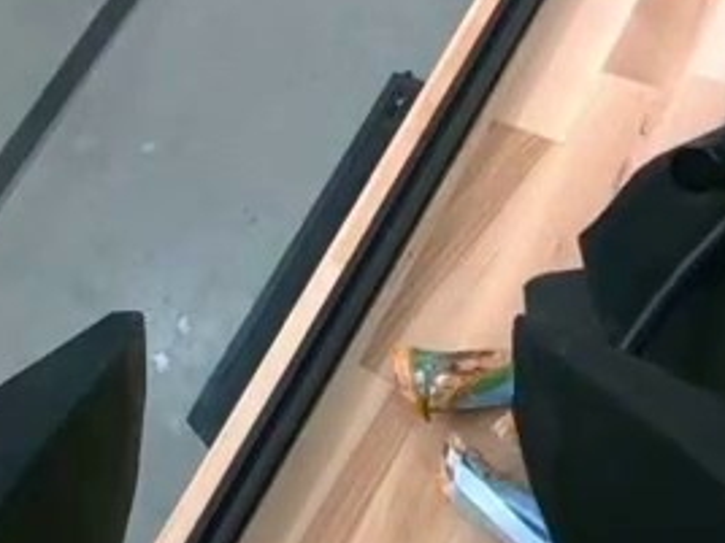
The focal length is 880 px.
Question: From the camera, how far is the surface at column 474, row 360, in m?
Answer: 0.468 m.

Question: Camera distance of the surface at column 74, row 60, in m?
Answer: 1.785 m.

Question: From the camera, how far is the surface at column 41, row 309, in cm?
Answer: 155.8 cm.

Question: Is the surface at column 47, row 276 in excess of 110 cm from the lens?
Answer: Yes.

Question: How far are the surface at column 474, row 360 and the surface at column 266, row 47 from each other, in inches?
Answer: 52.0 in.

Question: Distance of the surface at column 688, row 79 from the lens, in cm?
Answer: 52.7 cm.

